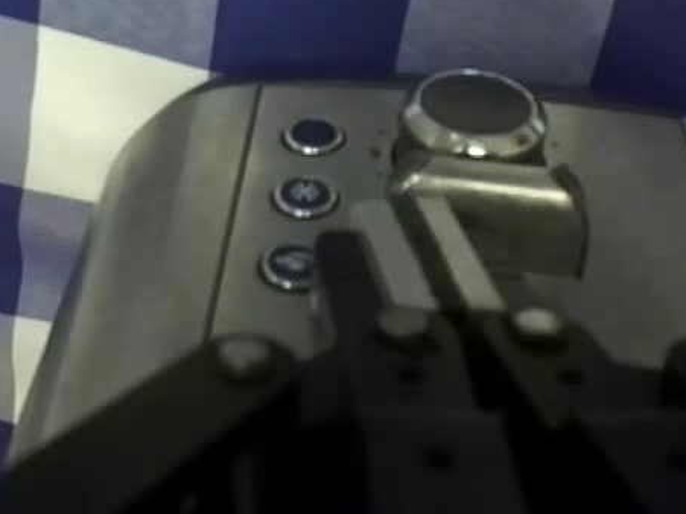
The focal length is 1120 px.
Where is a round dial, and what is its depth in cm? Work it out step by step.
Position in the image: (473, 113)
Endpoints: (402, 115), (543, 115)
Size in pixels = 543 - 402 = 141 px
Physical size ≈ 2.3 cm
Distance = focal length · physical size / size in pixels = 1120 · 2.3 / 141 = 18.3 cm
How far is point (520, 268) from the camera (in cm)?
17.4
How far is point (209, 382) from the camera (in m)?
0.12
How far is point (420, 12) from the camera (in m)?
0.25
